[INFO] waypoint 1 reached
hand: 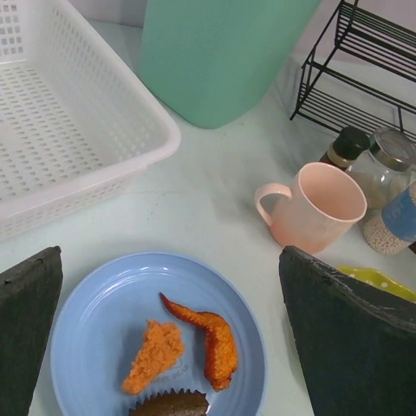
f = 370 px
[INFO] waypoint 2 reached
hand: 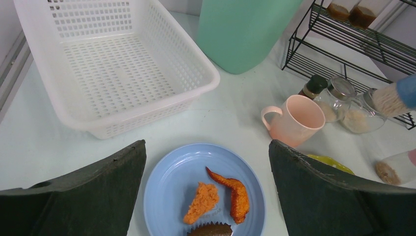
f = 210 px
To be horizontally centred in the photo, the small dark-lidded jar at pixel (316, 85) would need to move left.
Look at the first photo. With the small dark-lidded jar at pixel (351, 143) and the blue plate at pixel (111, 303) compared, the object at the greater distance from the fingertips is the small dark-lidded jar.
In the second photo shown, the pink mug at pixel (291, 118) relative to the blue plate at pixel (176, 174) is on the right.
